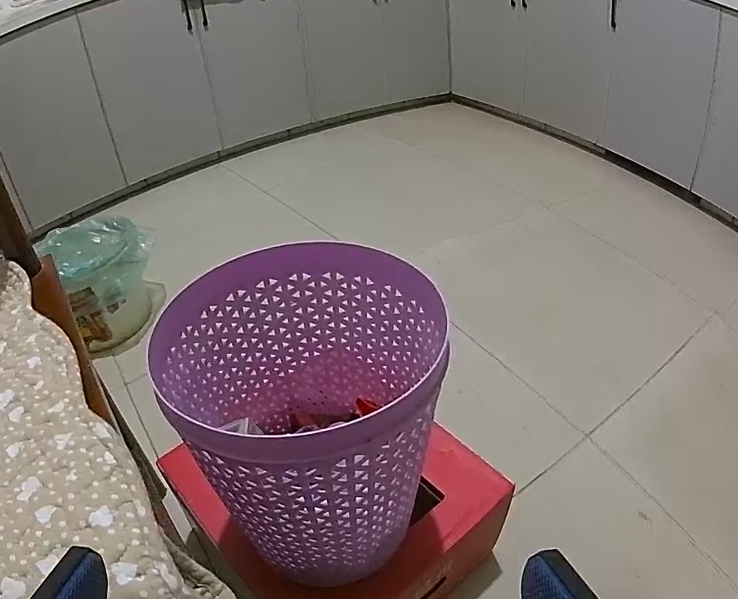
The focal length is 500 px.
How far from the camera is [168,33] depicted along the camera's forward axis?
4.622 feet

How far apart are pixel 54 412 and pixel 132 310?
0.781m

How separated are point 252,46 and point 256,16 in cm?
11.5

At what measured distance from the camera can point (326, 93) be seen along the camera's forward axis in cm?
191.3

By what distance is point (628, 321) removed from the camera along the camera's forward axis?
1014mm

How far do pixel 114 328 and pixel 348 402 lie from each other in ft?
2.230

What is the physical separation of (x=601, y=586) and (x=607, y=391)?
38.5cm

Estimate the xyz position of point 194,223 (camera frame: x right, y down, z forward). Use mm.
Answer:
(-494, -234, 1391)

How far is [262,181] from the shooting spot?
160.3cm

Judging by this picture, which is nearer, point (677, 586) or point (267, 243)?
point (677, 586)

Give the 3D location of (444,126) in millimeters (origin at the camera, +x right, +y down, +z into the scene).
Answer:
(320, -731, 2004)

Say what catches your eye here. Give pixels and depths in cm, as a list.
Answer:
- red cardboard box (390, 595): 42.4 cm
- green plastic bag (104, 268): 87.5 cm
- purple lattice trash basket (300, 407): 50.5 cm

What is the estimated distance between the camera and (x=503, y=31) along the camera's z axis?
1.871m

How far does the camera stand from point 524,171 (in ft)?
5.380

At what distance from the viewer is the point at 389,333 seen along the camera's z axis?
436 millimetres

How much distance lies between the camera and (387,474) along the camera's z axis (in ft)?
1.065

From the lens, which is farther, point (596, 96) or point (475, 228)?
point (596, 96)

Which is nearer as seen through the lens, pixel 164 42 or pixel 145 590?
pixel 145 590
